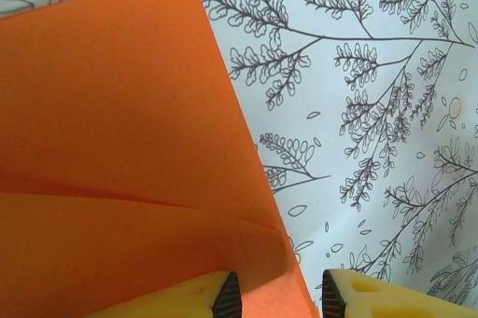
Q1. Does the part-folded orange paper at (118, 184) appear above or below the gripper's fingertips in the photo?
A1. above

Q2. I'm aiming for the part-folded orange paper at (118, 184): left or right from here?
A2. left

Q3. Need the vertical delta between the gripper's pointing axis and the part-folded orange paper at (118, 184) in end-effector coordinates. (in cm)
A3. up 3.5

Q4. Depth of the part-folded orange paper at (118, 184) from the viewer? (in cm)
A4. 7.2

